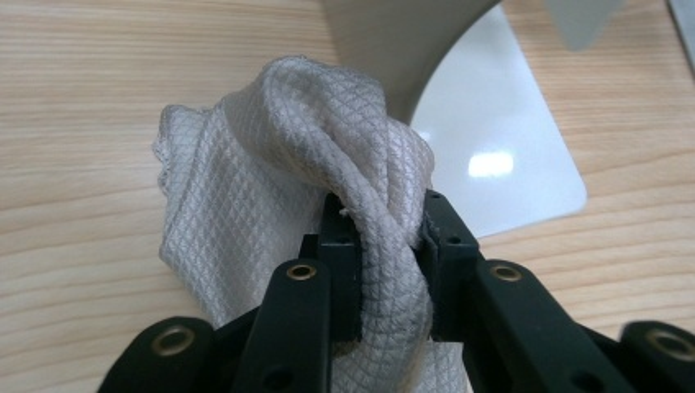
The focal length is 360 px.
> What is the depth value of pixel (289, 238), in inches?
4.1
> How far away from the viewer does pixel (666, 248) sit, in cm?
14.2
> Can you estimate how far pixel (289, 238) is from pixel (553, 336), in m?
0.070
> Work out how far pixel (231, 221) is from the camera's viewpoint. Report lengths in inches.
4.1
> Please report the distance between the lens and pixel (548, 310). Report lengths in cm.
6.1
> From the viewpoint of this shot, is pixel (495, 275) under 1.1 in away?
nope
